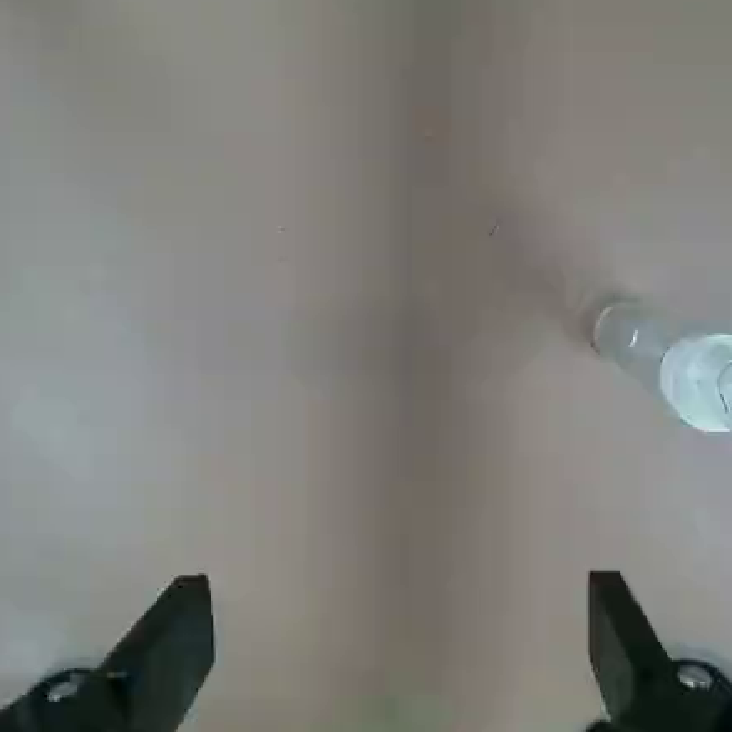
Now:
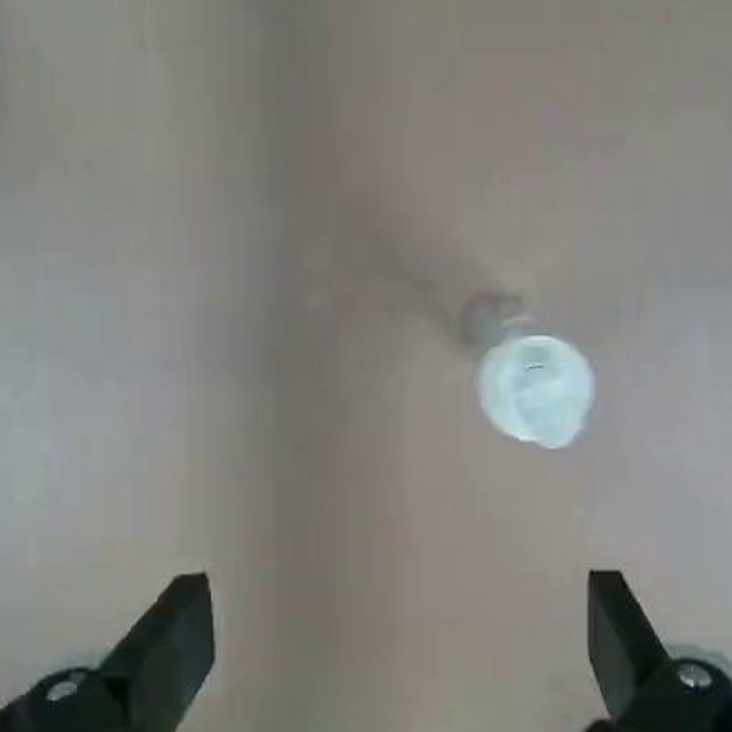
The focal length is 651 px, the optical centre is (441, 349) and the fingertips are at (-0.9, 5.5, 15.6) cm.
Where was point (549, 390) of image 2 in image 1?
out of view
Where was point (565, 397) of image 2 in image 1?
out of view
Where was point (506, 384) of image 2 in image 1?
[695, 380]
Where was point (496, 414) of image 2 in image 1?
[684, 408]
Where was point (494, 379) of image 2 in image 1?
[682, 375]
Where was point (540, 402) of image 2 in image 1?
out of view
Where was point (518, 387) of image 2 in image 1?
[719, 382]
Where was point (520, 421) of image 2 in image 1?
[711, 414]
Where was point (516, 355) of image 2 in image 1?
[704, 353]
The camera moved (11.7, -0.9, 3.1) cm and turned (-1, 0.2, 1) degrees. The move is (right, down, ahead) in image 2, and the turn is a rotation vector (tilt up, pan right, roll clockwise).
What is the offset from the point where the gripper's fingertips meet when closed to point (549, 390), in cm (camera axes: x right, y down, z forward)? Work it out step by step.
In image 1: out of view, so can't triangulate
Depth by eye ~ 32.8 cm
Right of the camera = (x - centre x) * depth / focal length = (549 - 441) * 32.8 / 651 = 5.4 cm
Down from the camera = (y - centre y) * depth / focal length = (390 - 349) * 32.8 / 651 = 2.1 cm
Offset = (right, down, depth) - fingertips = (5.4, 2.1, 32.8) - (-0.9, 5.5, 15.6) = (6.3, -3.4, 17.2) cm
Between the fingers? no
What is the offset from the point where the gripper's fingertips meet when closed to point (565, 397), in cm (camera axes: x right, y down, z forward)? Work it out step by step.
In image 1: out of view, so can't triangulate
Depth by eye ~ 33.7 cm
Right of the camera = (x - centre x) * depth / focal length = (565 - 441) * 33.7 / 651 = 6.4 cm
Down from the camera = (y - centre y) * depth / focal length = (397 - 349) * 33.7 / 651 = 2.5 cm
Offset = (right, down, depth) - fingertips = (6.4, 2.5, 33.7) - (-0.9, 5.5, 15.6) = (7.3, -3.0, 18.1) cm
Between the fingers? no
